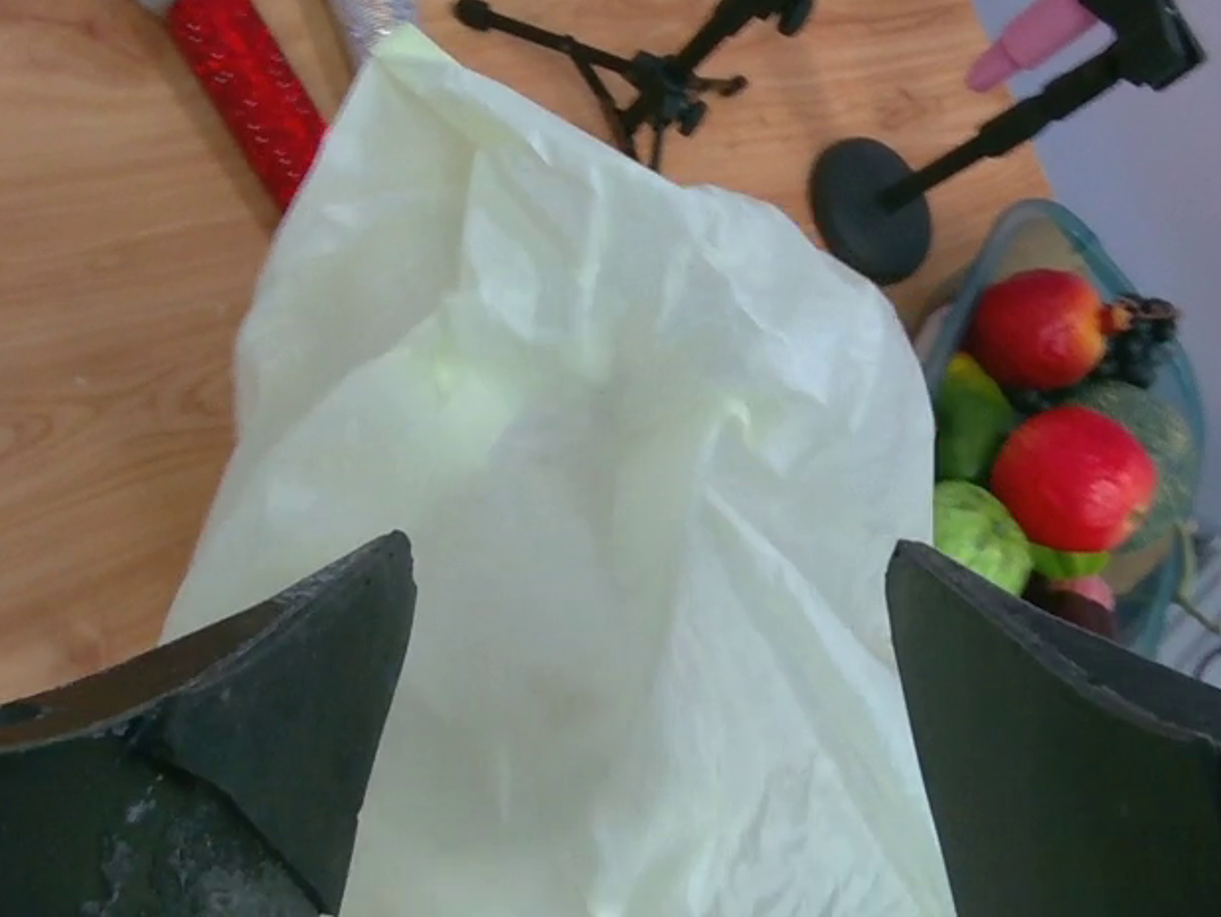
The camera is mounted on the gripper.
1. If this image had been mistakenly mirrored left-to-right, on which side of the red fruit @ [1075, 477] would the red glitter tube appear, right or left?
A: right
B: left
A
2. Suppose the red fruit @ [1075, 477] gets bumped leftward in the photo. Does that move it toward the centre?
A: no
B: yes
B
3. Using clock directions with 12 straight ahead, is the red glitter tube nearer 9 o'clock or 3 o'clock for someone behind the camera facing the same way?
A: 9 o'clock
B: 3 o'clock
A
